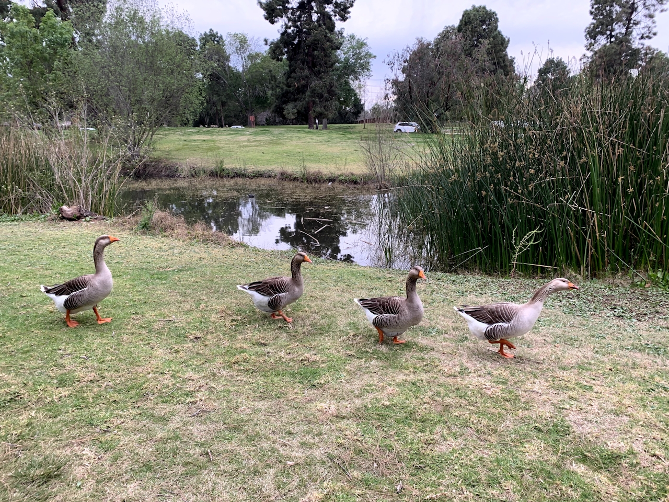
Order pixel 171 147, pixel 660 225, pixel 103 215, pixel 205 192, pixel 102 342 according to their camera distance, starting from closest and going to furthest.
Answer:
pixel 102 342 → pixel 660 225 → pixel 103 215 → pixel 205 192 → pixel 171 147

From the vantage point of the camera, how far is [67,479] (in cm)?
253

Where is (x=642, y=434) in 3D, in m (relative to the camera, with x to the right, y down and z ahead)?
(2.13, 1.27, 2.93)

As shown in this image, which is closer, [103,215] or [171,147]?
[103,215]

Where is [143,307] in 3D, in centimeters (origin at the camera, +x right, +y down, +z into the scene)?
(-234, 69, 518)

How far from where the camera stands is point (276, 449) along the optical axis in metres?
2.82

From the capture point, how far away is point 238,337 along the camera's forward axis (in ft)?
14.7

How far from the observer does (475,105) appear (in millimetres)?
7645

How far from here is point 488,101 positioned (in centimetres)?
764

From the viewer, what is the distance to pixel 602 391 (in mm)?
3459

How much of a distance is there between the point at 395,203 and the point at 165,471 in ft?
28.7

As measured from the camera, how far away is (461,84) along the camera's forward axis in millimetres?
7883

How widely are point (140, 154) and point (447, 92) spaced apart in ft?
55.6

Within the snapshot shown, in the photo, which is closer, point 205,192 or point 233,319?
point 233,319

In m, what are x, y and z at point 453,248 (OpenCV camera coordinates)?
(2.32, -0.06, 8.21)

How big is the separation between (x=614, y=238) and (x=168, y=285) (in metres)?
6.71

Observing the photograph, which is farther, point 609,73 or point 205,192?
point 205,192

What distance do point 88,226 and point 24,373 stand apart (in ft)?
25.5

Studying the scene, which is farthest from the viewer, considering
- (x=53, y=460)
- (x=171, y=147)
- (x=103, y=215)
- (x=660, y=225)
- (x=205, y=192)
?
(x=171, y=147)

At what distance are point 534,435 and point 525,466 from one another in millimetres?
333

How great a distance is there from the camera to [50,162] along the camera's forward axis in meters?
11.2

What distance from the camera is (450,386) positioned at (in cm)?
356

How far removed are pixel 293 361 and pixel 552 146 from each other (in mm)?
5306
